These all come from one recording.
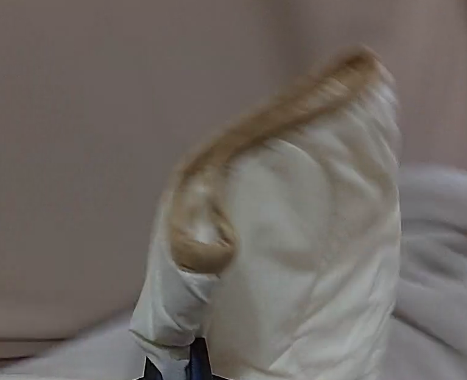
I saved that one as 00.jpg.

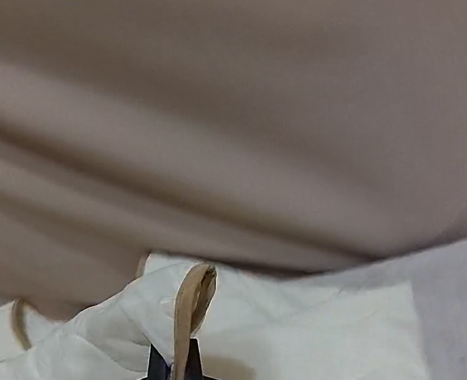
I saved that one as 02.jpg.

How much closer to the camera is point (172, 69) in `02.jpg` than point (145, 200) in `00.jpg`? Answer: 0.112 m
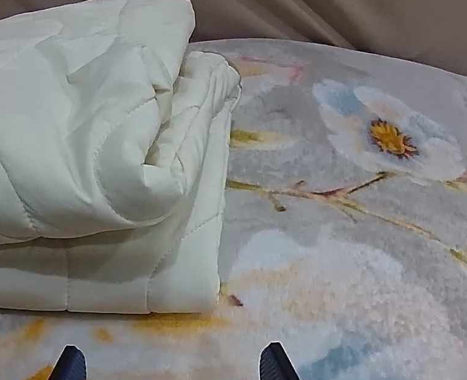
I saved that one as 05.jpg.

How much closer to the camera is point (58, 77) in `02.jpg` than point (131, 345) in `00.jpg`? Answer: 0.119 m
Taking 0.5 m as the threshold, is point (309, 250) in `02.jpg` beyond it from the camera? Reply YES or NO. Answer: NO
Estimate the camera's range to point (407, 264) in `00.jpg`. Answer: About 0.288 m
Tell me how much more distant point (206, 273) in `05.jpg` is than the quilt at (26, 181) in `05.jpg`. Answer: About 0.047 m
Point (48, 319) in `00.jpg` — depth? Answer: About 0.331 m
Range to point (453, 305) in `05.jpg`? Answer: About 0.197 m
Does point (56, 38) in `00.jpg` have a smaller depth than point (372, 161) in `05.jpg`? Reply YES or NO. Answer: YES
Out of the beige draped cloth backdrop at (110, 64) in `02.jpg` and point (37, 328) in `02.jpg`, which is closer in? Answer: The beige draped cloth backdrop at (110, 64) in `02.jpg`
